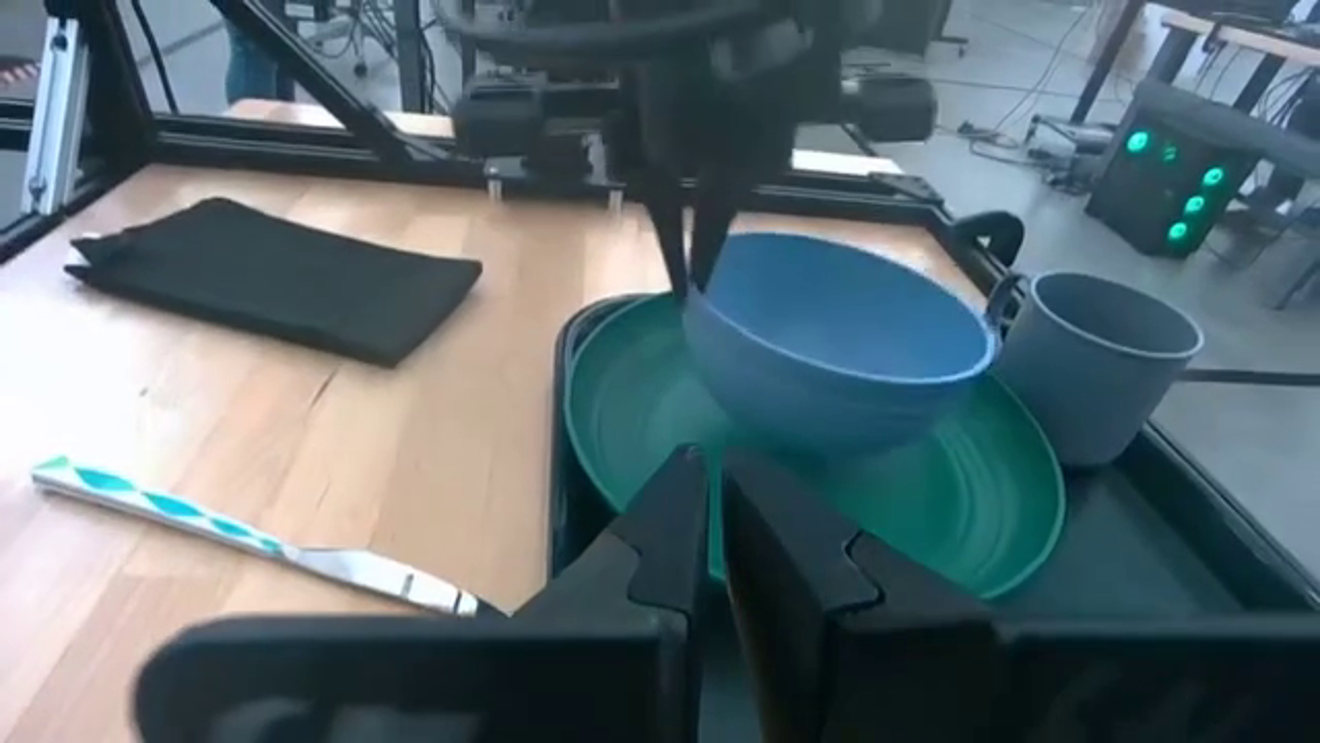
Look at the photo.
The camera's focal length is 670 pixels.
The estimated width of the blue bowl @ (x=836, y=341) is 12.1cm.
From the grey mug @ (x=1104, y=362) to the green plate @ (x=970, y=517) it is 10.7cm.
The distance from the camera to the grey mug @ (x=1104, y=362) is 33.9cm.
